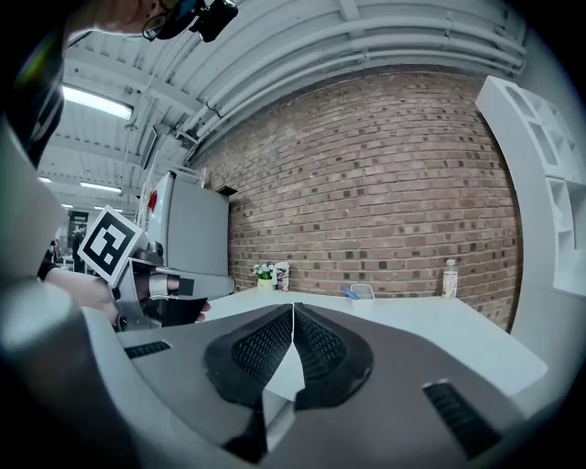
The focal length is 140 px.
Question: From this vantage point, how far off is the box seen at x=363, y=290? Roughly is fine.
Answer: 23 inches

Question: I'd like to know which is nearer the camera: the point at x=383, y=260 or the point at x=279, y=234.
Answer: the point at x=383, y=260

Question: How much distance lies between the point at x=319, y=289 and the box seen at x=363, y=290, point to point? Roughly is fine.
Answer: 11 inches

